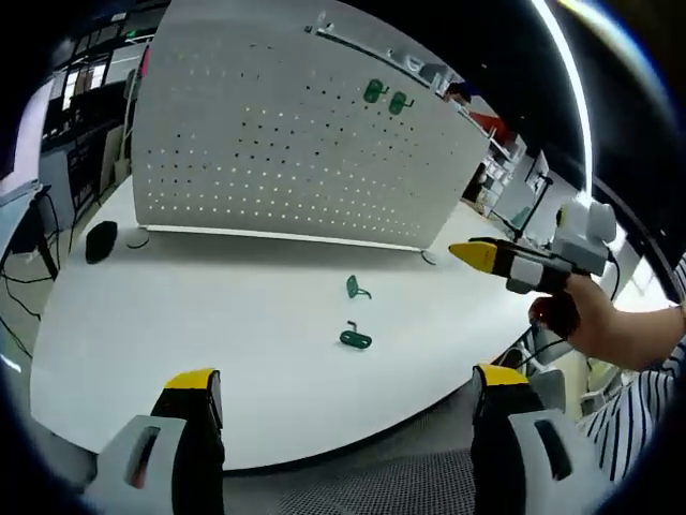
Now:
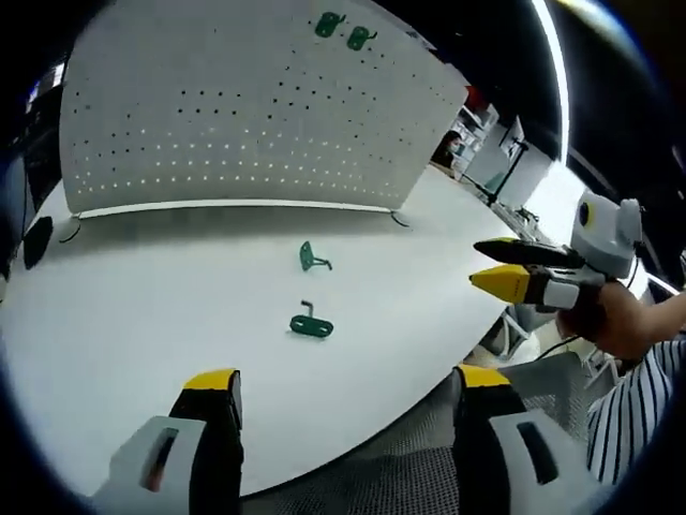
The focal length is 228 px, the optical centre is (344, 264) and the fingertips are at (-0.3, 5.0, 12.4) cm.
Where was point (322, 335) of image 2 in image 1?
[363, 346]
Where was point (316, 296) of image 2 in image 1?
[359, 317]
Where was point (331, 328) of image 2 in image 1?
[370, 341]
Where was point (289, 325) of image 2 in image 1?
[339, 338]
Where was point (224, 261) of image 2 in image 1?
[284, 285]
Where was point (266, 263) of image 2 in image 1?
[319, 290]
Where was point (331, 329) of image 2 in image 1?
[370, 342]
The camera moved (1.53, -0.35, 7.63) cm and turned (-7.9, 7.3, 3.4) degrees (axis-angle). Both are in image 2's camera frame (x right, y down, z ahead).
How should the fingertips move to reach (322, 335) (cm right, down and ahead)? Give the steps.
Same point in image 1: (363, 346)
Lens distortion: too large to triangulate
Estimated depth ≈ 23.2 cm
Right of the camera ≈ -2.4 cm
Down from the camera ≈ 7.5 cm
From the fingertips = (right, down, depth) - fingertips = (-2.4, 7.5, 23.2) - (-0.3, 5.0, 12.4) = (-2.1, 2.5, 10.8) cm
Is that point where the fingertips would close? no
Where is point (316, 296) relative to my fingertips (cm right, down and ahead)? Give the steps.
Same point in image 1: (359, 317)
Lens distortion: too large to triangulate
Estimated depth ≈ 27.5 cm
Right of the camera = (x - centre x) × depth / focal length = (316 - 344) × 27.5 / 228 = -3.4 cm
Down from the camera = (y - centre y) × depth / focal length = (296 - 264) × 27.5 / 228 = 3.9 cm
From the fingertips = (right, down, depth) - fingertips = (-3.4, 3.9, 27.5) - (-0.3, 5.0, 12.4) = (-3.1, -1.1, 15.1) cm
Is that point where the fingertips would close? no
